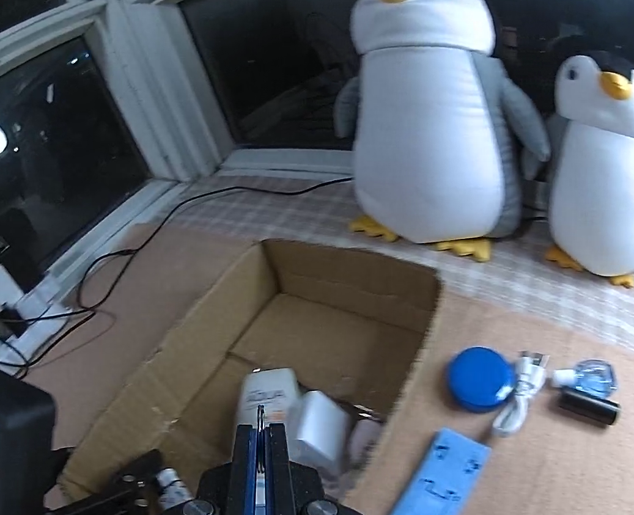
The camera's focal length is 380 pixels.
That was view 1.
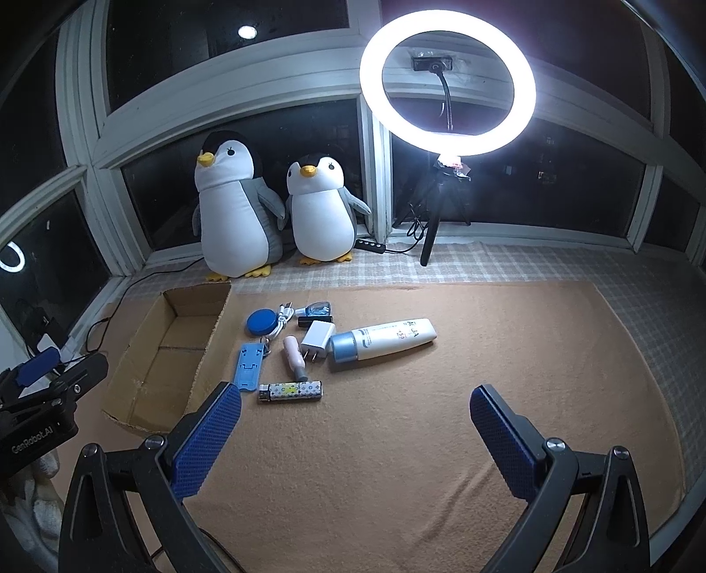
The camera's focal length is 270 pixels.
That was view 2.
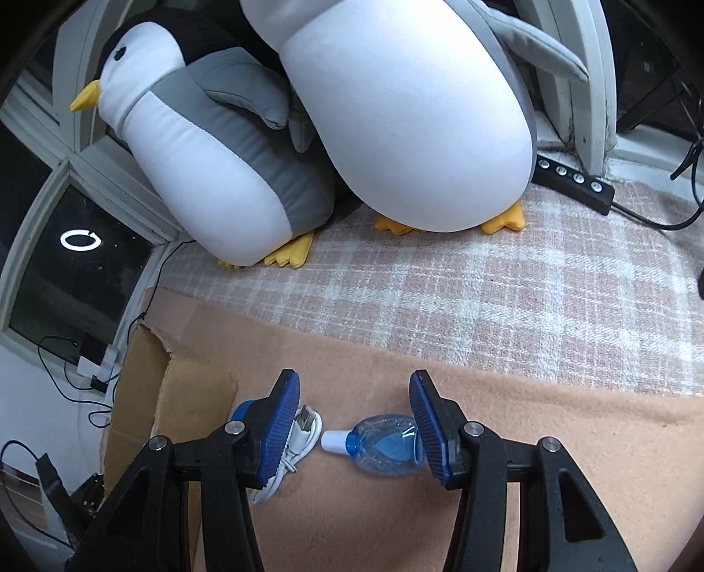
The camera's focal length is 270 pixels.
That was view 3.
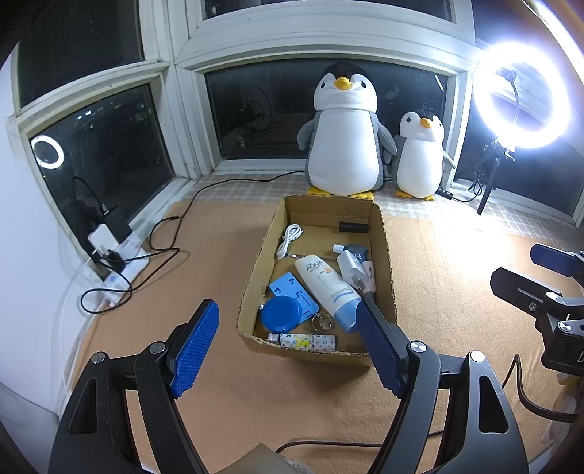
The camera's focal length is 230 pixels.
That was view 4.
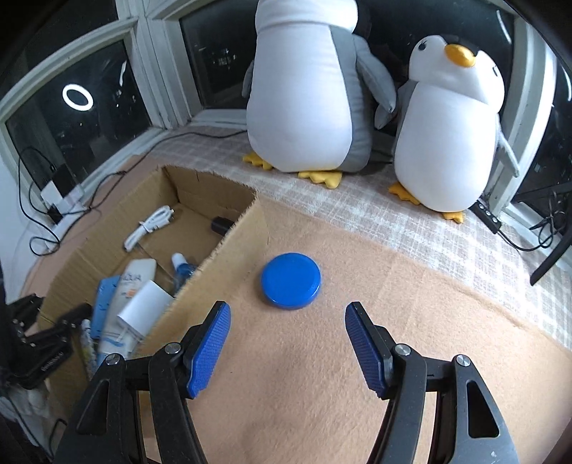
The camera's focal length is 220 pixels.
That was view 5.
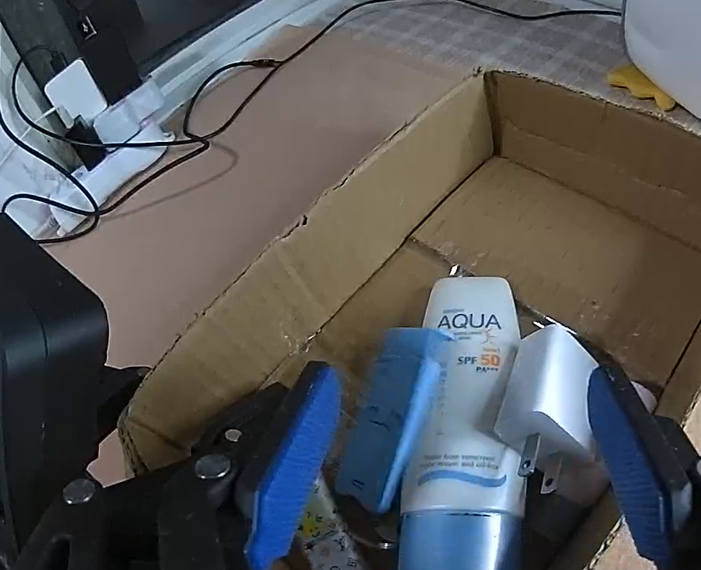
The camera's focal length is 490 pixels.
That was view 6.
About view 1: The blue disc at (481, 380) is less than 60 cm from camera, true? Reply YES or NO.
YES
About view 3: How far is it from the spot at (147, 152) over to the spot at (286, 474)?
25.8 cm
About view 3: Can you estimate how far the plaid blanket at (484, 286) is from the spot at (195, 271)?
39.1 cm
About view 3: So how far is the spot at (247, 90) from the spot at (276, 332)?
17.8 cm
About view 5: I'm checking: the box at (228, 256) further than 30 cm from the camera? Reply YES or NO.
NO
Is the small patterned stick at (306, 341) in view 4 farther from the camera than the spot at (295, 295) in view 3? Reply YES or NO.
YES
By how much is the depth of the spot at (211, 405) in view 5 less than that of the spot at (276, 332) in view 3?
7.1 cm
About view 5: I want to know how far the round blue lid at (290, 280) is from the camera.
18.0 cm
